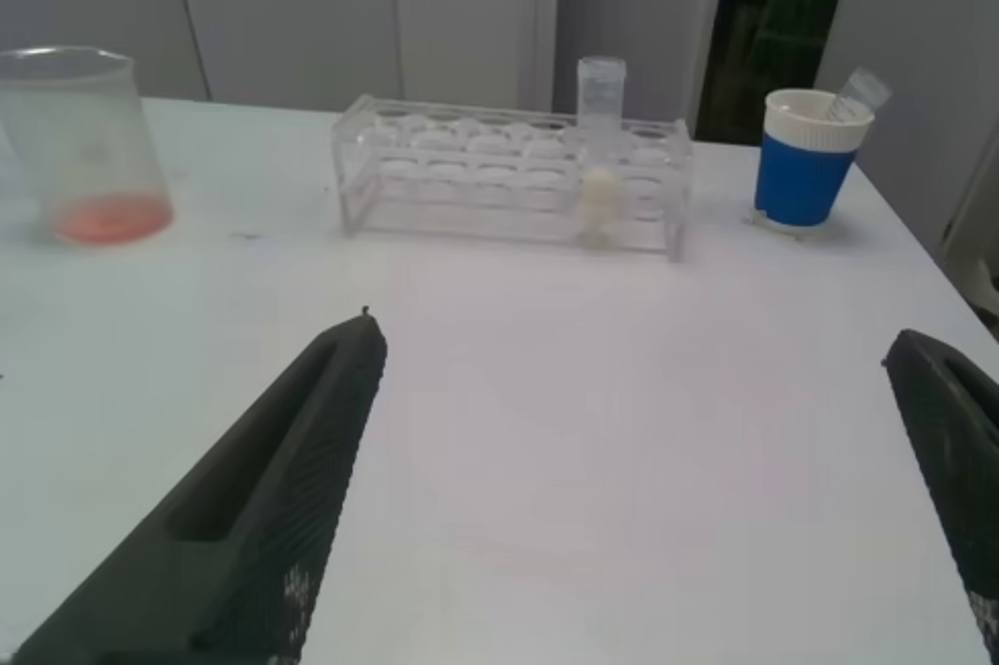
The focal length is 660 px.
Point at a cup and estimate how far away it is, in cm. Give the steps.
Position in the image: (810, 143)
Edge pixels: (805, 229), (822, 91)
Size in the image = sqrt((822 - 805)**2 + (229 - 91)**2) = 139 px
Actual size ~ 10.4 cm
Distance from the camera = focal length * actual size / size in the image = 660 * 10.4 / 139 = 49.4 cm
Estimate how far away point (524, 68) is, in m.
1.040
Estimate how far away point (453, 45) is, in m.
1.141
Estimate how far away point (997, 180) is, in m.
1.503
